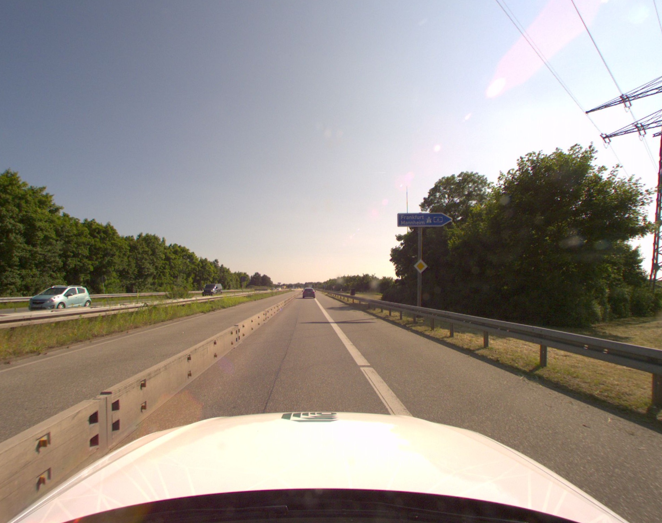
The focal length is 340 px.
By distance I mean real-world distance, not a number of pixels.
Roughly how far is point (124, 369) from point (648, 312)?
1861 inches

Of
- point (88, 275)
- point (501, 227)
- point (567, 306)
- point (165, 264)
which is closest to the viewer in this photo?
point (567, 306)

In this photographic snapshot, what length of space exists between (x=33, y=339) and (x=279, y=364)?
6035 mm

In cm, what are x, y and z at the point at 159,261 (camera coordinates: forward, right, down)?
(5091, -2707, -1)

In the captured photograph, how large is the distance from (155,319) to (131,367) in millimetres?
8582

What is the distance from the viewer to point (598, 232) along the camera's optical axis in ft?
60.8

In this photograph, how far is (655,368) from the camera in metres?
4.41

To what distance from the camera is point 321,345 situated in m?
8.97

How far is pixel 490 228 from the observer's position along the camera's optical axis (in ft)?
71.1

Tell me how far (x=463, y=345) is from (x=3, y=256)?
106 ft

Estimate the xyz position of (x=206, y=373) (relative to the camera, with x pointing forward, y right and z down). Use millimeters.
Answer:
(5910, -2320, 2041)

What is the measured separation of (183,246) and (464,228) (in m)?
58.4

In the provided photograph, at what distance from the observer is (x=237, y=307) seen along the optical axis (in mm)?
27130

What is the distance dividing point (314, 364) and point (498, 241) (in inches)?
748

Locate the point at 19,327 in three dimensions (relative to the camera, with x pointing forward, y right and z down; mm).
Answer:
(7794, -7884, 1651)

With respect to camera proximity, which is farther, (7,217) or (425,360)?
(7,217)

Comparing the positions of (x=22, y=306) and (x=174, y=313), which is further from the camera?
(x=22, y=306)

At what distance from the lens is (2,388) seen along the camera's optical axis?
496 cm

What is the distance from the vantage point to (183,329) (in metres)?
12.5

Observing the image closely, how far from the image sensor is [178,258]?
193 feet

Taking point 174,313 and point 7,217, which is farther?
point 7,217

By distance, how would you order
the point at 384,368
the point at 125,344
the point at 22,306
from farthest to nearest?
the point at 22,306, the point at 125,344, the point at 384,368

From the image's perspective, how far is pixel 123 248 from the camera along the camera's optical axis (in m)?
40.8
